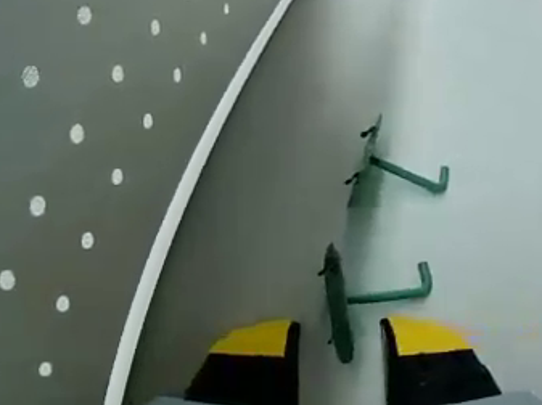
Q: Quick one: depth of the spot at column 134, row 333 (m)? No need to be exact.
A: The depth is 0.14 m.
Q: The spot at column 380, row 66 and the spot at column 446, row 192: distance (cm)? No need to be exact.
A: Somewhere around 9 cm.
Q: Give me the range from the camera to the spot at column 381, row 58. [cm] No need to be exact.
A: Looks like 19 cm.
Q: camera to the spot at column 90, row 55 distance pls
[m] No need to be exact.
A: Depth: 0.09 m.
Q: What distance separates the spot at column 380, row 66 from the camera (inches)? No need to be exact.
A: Around 7 in.
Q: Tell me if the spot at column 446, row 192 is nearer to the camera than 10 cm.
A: no
